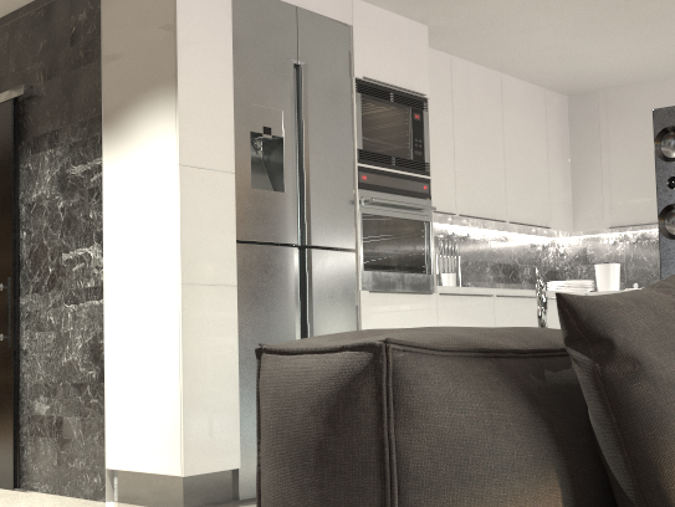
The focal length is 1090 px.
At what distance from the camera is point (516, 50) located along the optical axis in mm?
6825

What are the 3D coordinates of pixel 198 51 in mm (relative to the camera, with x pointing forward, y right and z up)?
(4875, -605, 887)

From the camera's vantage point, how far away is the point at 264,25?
205 inches

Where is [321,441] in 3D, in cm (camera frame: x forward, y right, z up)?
(133, -2, -23)

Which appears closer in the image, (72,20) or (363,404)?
(363,404)

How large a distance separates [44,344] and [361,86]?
6.81ft

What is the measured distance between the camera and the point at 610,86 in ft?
25.7

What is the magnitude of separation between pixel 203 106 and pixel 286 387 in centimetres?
362

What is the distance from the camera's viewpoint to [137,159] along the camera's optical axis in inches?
196

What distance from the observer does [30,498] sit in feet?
17.4

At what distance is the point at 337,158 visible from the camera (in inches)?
219

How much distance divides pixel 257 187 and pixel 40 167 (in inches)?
47.6

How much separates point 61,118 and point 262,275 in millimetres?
1335

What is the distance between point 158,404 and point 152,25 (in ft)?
5.47

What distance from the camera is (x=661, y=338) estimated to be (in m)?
1.33

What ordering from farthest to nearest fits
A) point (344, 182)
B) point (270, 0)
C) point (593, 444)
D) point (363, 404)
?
1. point (344, 182)
2. point (270, 0)
3. point (593, 444)
4. point (363, 404)

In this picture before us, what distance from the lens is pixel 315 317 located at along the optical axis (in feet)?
17.5

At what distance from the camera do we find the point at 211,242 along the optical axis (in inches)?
191

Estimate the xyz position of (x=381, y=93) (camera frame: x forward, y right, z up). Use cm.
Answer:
(590, 24, 86)

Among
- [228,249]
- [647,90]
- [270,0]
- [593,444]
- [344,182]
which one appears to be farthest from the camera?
[647,90]

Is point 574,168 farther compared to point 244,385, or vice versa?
point 574,168

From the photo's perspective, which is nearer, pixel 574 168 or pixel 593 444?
pixel 593 444

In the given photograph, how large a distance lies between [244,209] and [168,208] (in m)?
0.39
